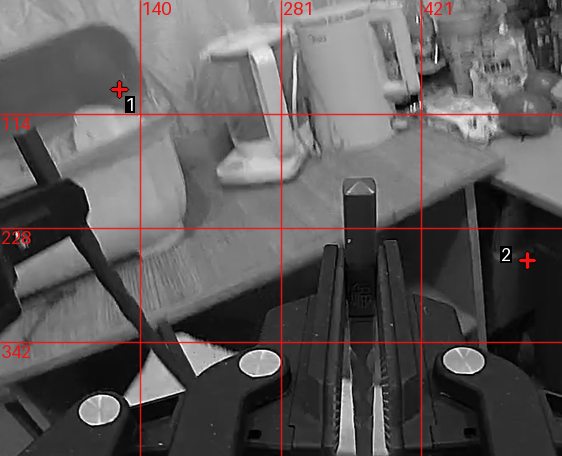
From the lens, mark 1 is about 0.773 m away.
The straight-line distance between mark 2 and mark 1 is 0.800 m.
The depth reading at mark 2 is 0.926 m.
